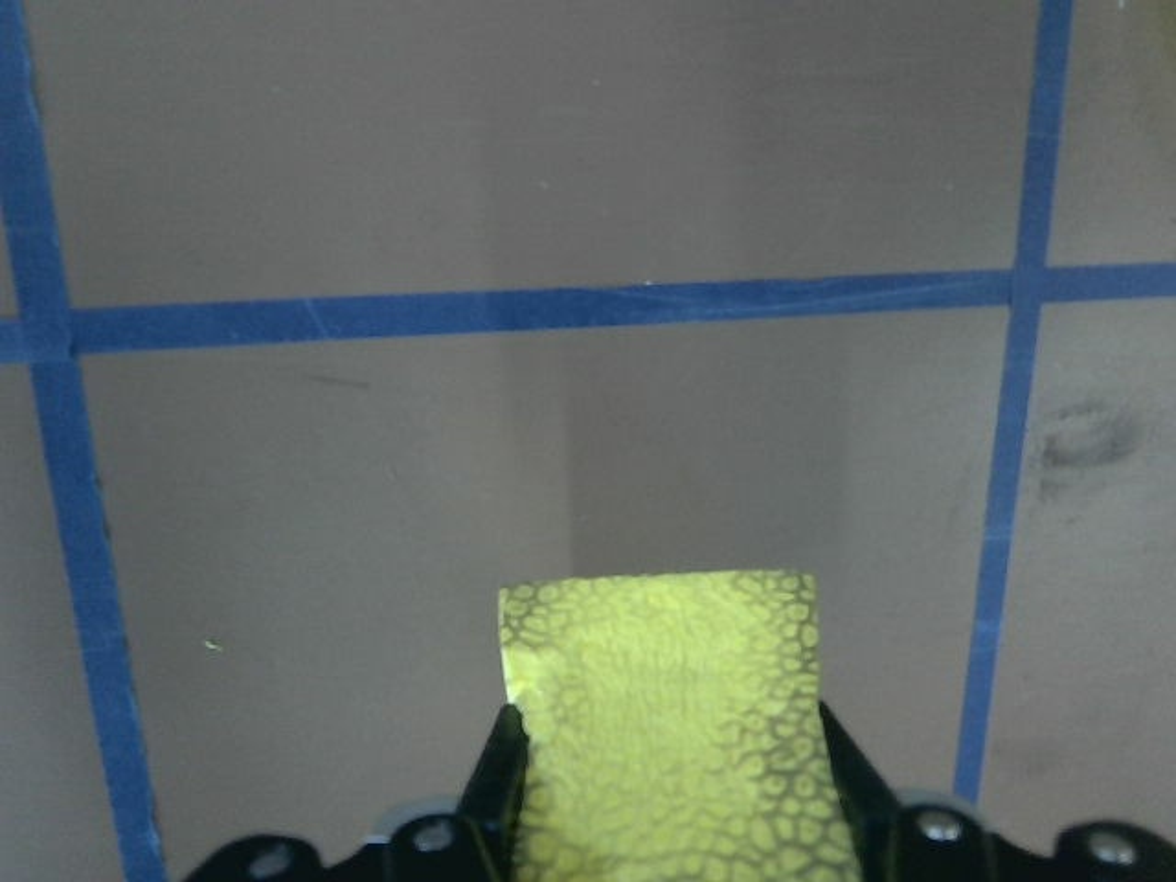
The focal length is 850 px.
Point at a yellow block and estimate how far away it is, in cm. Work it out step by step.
Position in the image: (664, 689)
Opposite edges: (531, 739), (821, 725)
Size in the image = sqrt((821 - 531)^2 + (739 - 725)^2) = 290 px
Physical size: about 4.6 cm
Depth = focal length * physical size / size in the image = 850 * 4.6 / 290 = 13.5 cm
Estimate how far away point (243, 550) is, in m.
0.207
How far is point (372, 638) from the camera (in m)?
0.220
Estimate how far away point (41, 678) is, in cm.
20.4
